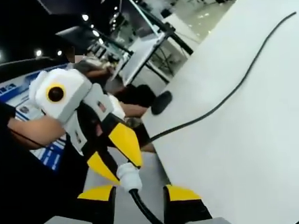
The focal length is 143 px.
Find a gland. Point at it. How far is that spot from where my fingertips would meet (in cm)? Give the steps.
Where the fingertips would meet: pixel (138, 183), depth ≈ 12.5 cm
Gland: pixel (129, 179), depth ≈ 12.6 cm
Forward = object depth - fingertip depth = 12.6 - 12.5 = 0.1 cm
Right of the fingertips ≈ -0.9 cm
Down from the fingertips ≈ -0.4 cm
Distance = sqrt(forward^2 + right^2 + down^2) = sqrt(0.1^2 + (-0.9)^2 + (-0.4)^2) = 1.0 cm
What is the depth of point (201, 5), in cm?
300.9
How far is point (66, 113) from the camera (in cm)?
17.9
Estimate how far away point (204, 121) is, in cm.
30.8
